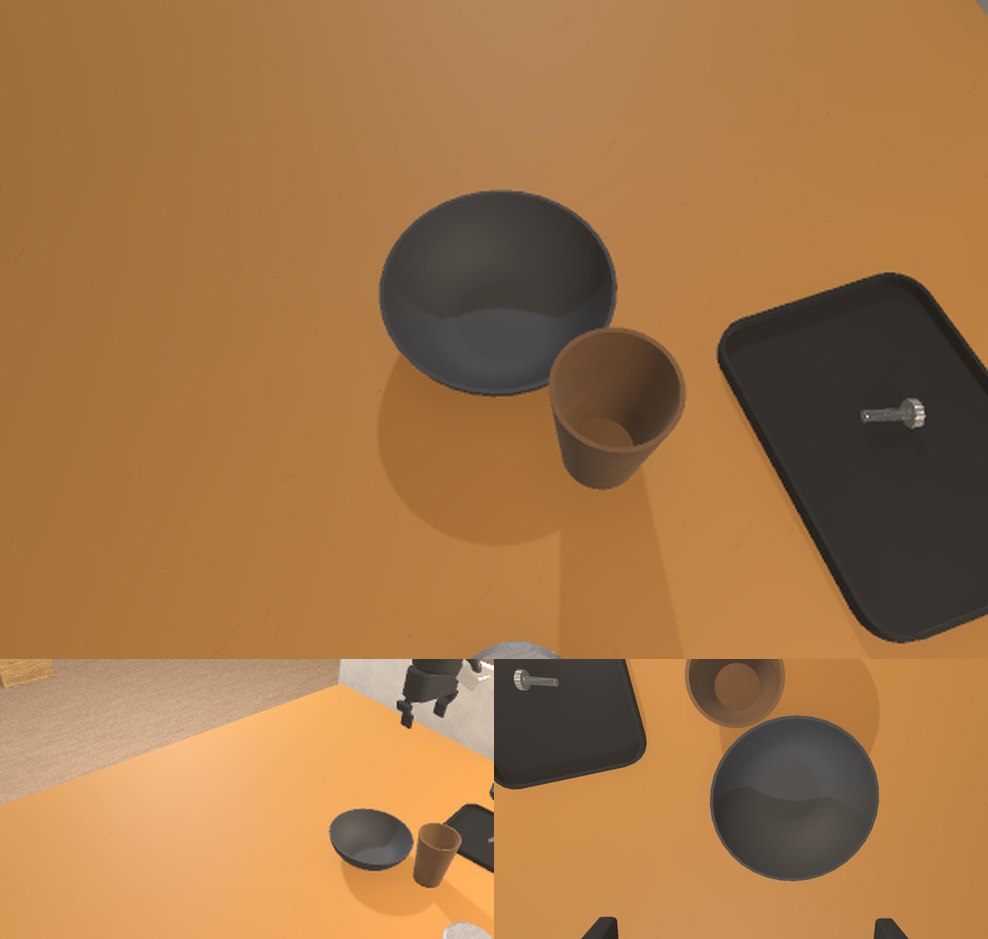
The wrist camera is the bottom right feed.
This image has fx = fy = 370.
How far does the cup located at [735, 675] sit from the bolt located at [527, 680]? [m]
roughly 0.202 m
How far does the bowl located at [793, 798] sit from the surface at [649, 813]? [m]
roughly 0.163 m
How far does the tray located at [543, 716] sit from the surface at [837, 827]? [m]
roughly 0.331 m
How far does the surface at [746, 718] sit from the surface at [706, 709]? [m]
roughly 0.036 m
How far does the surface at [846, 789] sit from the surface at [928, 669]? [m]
roughly 0.151 m
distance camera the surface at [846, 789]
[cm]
roughly 38.8 cm
